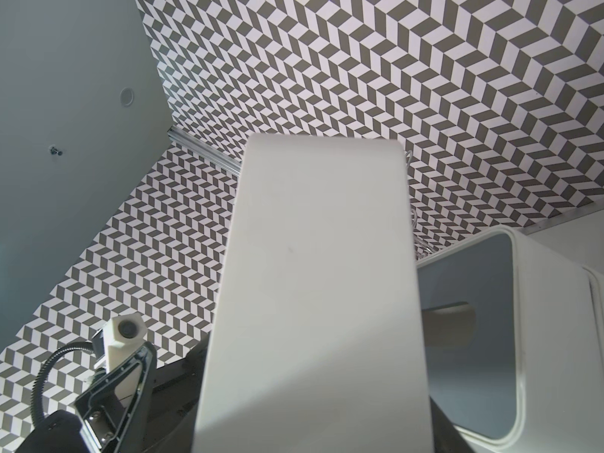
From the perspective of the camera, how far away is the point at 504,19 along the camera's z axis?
0.325 metres

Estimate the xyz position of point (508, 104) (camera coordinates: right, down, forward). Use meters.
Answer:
(0.316, -0.175, 0.400)

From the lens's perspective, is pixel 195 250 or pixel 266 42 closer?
pixel 266 42

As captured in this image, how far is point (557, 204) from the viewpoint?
49.4cm

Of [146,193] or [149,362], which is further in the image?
[146,193]

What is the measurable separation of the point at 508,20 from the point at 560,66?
3.60 inches

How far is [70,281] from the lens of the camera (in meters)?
0.626

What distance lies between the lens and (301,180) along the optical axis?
0.281ft

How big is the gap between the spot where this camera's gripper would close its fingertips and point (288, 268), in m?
0.047

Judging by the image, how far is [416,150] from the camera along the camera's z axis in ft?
1.752

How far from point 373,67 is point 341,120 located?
127mm

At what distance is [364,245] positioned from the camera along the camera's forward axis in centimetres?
7.7

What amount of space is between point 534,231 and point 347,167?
635mm

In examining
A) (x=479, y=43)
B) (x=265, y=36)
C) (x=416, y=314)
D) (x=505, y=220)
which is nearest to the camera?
(x=416, y=314)

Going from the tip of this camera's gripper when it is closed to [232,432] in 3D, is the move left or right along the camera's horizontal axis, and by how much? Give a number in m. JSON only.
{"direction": "left", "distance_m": 0.020}

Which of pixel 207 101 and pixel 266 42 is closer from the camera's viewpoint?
pixel 266 42

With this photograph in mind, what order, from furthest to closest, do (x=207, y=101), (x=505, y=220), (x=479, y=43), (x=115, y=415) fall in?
(x=207, y=101) → (x=505, y=220) → (x=479, y=43) → (x=115, y=415)

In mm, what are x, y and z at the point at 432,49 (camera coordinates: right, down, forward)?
(190, -241, 380)

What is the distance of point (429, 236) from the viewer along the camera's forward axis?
747 millimetres

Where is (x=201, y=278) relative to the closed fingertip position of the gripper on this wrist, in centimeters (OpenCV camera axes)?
(-28.7, 8.4, 61.1)

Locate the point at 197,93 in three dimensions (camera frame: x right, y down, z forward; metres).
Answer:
(-0.269, -0.321, 0.656)

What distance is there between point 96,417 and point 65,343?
57.1 centimetres

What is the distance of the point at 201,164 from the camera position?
80.3cm

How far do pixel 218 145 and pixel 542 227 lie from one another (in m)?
0.825

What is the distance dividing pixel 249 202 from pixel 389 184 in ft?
0.154

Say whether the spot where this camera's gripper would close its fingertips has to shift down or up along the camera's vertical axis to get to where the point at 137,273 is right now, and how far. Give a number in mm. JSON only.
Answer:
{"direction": "down", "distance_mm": 66}

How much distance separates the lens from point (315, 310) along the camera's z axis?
0.068 metres
